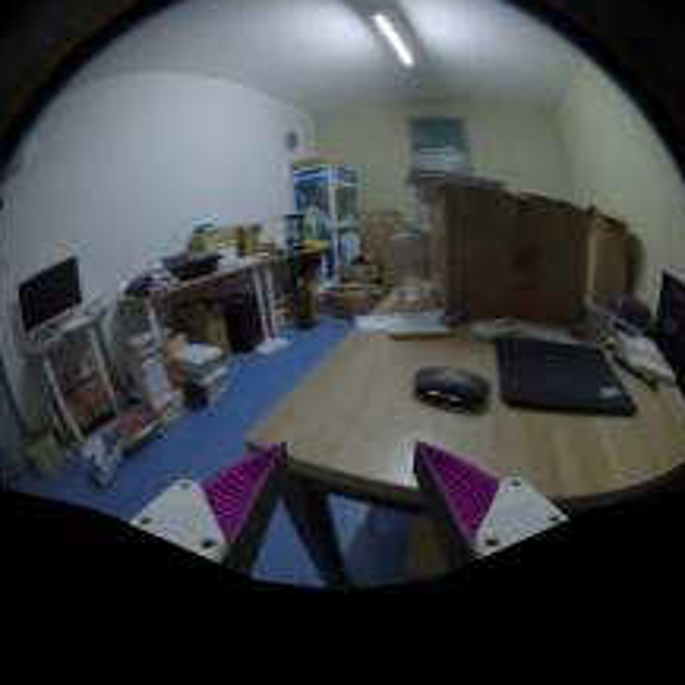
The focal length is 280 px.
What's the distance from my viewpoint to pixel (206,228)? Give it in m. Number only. 2.027
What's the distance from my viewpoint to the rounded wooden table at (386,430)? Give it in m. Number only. 0.288
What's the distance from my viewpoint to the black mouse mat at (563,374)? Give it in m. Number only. 0.325
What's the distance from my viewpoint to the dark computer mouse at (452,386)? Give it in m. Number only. 0.314
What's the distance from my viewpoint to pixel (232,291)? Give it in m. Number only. 2.587
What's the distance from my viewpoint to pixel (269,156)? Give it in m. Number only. 2.856
